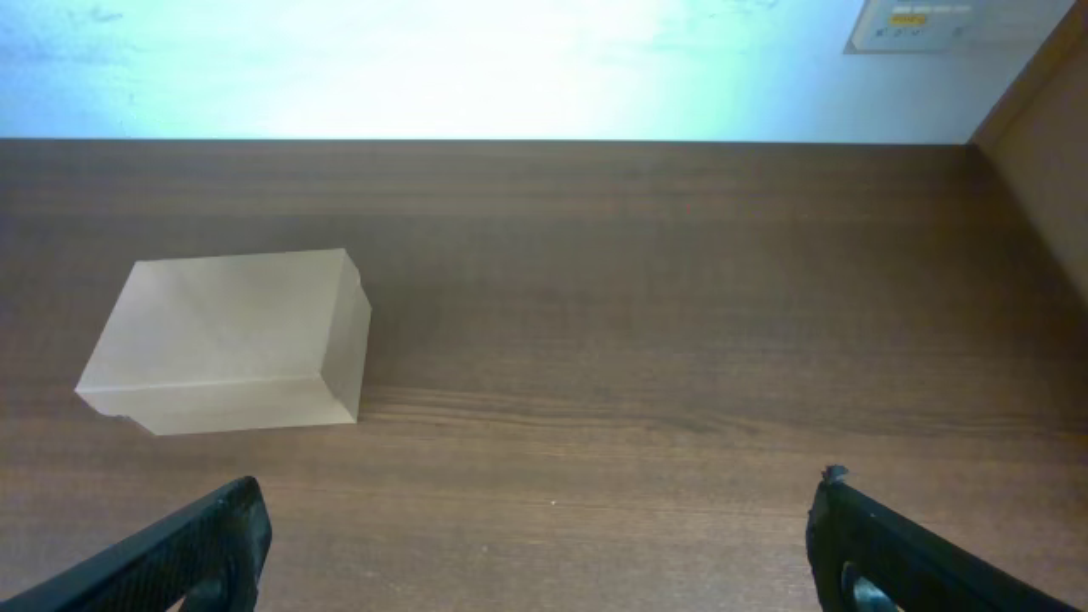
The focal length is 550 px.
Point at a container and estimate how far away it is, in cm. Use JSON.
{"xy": [230, 340], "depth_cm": 45.1}
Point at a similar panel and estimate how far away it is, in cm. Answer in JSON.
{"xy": [1039, 126], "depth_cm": 65.8}
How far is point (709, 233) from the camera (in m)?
0.656
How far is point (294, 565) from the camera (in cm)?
44.9
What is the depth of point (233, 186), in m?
0.722
